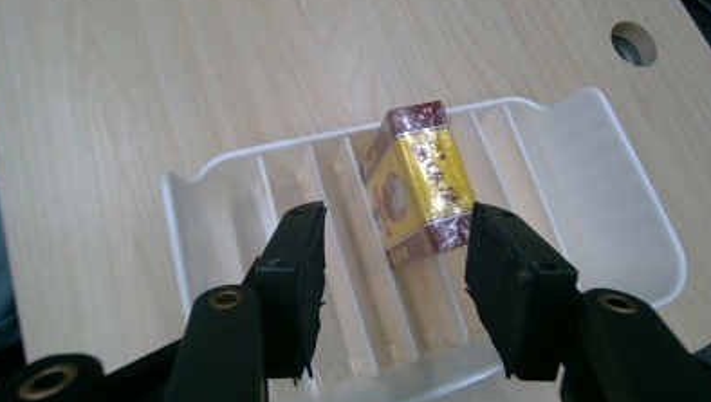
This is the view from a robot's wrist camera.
(1) how far away is pixel (x=305, y=123) from the camera in this shot
Measure in mm.
Solution: Around 286 millimetres.
(2) Depth estimate for the box at pixel (x=419, y=181), please. Measure in mm.
Solution: Around 150 millimetres.
(3) Is the tray at pixel (x=275, y=150) more distant from the camera than 300 millimetres? (Y/N)
Solution: N.
(4) Along the viewing direction, how far away is pixel (x=350, y=40) (mm)?
Solution: Around 313 millimetres.
(5) Check whether the distance from the camera to pixel (x=378, y=116) exceeds 200 millimetres. (Y/N)
Solution: Y.
